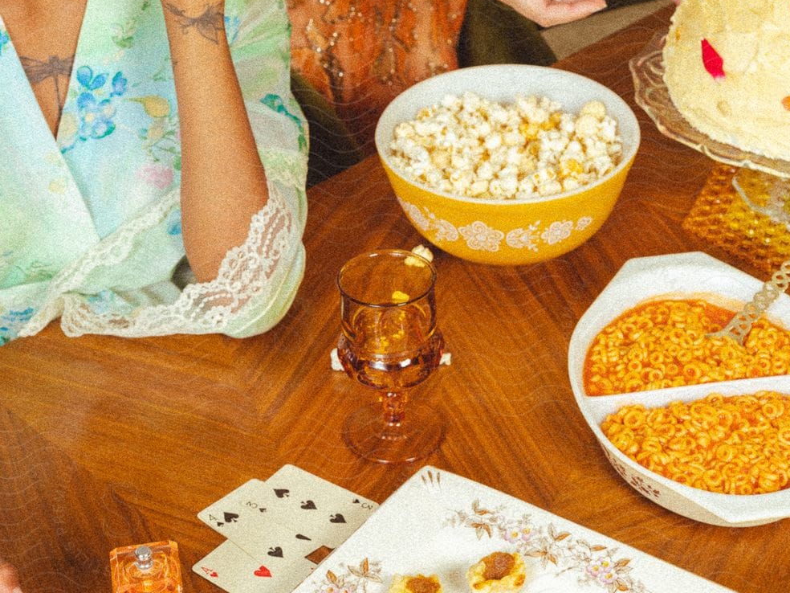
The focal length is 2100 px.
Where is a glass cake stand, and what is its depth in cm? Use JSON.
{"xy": [787, 177], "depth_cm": 171.6}
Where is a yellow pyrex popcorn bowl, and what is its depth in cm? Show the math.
Position in the image: (486, 213)
Endpoints: (388, 177), (630, 163)
Apparent size = √((630 − 388)² + (177 − 163)²) = 242 px
Physical size ≈ 18.9 cm
Distance = focal length × physical size / apparent size = 2100 × 18.9 / 242 = 164.0 cm
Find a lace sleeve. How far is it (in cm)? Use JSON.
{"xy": [158, 226], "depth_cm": 166.5}
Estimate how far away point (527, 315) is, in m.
1.638
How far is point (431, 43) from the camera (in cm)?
214.1
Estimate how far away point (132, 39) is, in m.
1.628
